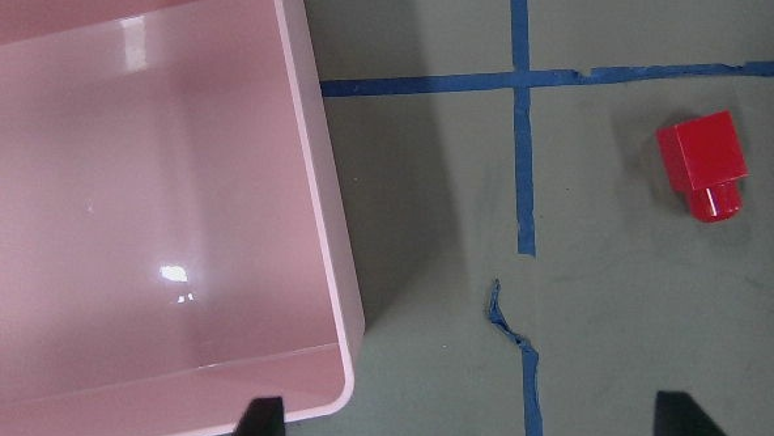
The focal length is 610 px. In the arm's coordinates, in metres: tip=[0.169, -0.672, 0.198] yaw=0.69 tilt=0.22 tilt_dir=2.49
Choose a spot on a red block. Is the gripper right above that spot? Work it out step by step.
Red block: pixel (702, 164)
Going straight down, the gripper lands at: (461, 322)
Gap right in the image ≈ 0.131 m
Gap up in the image ≈ 0.084 m
Image right, in the arm's axes = (cos(yaw), sin(yaw)) = (cos(0.69), sin(0.69)) = (0.771, 0.637)
Image up, in the arm's axes = (-sin(yaw), cos(yaw)) = (-0.637, 0.771)
Move = gap right × image right + gap up × image up = 0.131 × (0.771, 0.637) + 0.084 × (-0.637, 0.771) = (0.047, 0.148) m
Target = tip + move = (0.169, -0.672) + (0.047, 0.148) = (0.216, -0.524) m
Length of the move = √(0.047² + 0.148²) = 0.155 m
Lined up (within 0.02 m)? 0.155 ≥ 0.02, so no
